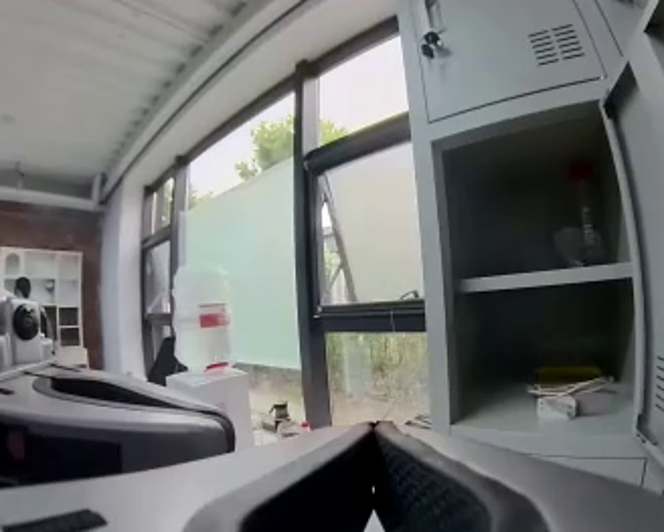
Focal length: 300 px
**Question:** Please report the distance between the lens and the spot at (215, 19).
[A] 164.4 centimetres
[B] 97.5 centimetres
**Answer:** [A] 164.4 centimetres

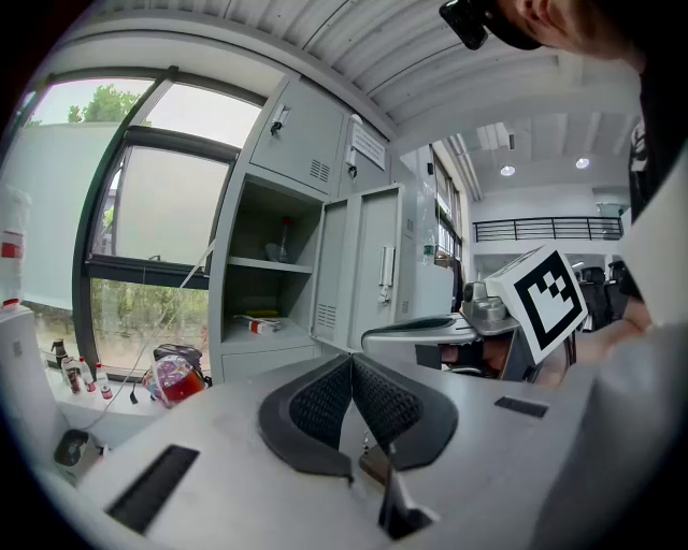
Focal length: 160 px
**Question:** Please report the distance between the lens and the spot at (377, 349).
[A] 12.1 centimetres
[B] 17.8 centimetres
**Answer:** [A] 12.1 centimetres

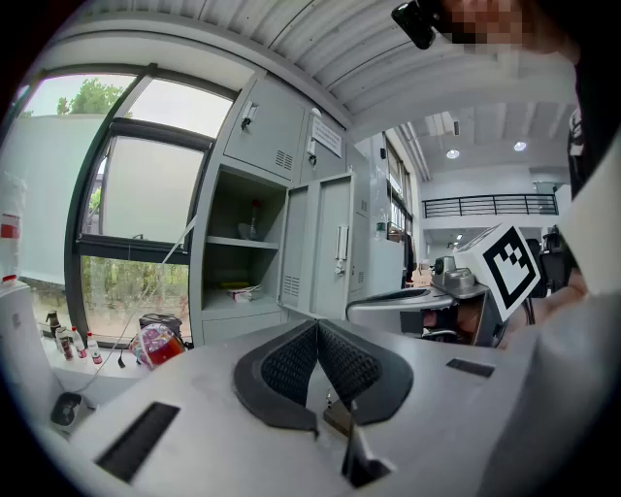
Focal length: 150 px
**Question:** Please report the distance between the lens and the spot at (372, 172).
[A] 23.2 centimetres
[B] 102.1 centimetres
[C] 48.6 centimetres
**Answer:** [B] 102.1 centimetres

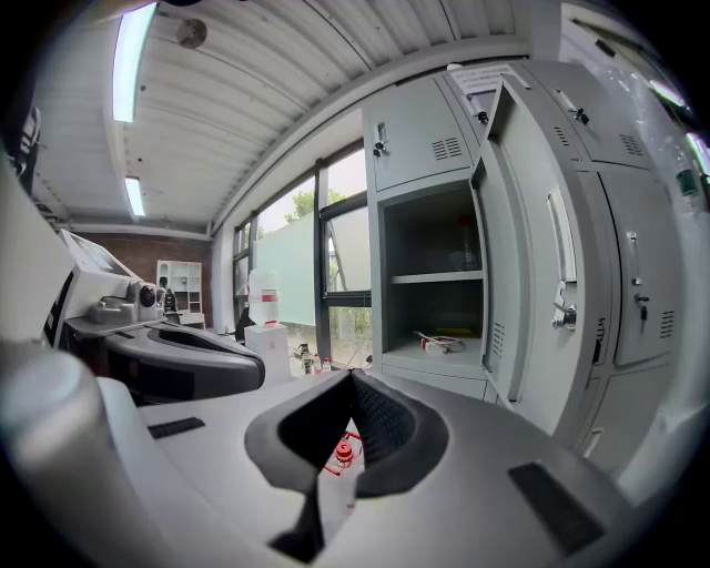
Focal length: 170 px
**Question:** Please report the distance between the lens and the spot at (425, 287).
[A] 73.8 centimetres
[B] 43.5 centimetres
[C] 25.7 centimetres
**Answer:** [A] 73.8 centimetres

